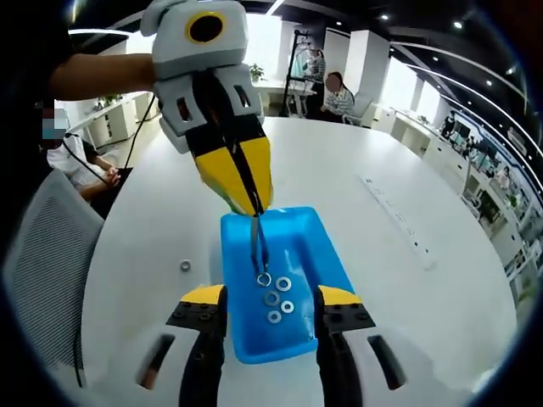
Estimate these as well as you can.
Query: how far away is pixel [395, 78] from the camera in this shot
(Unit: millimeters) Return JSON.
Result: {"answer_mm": 2791}
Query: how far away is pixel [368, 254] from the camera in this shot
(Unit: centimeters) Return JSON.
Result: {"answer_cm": 25}
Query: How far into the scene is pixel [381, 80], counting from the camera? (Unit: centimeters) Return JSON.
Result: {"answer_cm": 281}
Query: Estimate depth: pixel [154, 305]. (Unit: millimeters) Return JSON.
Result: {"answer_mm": 160}
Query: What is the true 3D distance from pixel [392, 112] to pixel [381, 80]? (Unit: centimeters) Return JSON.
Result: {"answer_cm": 158}
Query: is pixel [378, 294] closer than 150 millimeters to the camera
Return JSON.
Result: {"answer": false}
